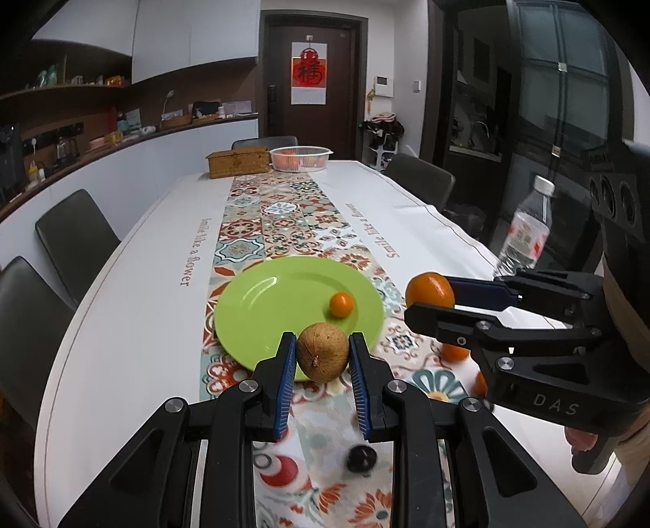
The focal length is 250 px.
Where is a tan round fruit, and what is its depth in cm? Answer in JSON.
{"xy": [321, 352], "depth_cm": 10.7}
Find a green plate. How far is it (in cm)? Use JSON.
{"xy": [278, 295], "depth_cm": 34.9}
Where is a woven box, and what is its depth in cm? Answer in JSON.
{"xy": [251, 160], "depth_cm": 89.2}
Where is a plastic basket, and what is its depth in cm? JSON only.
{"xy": [287, 158], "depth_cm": 88.1}
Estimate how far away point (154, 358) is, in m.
0.253
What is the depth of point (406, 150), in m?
1.881
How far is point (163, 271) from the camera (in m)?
0.398
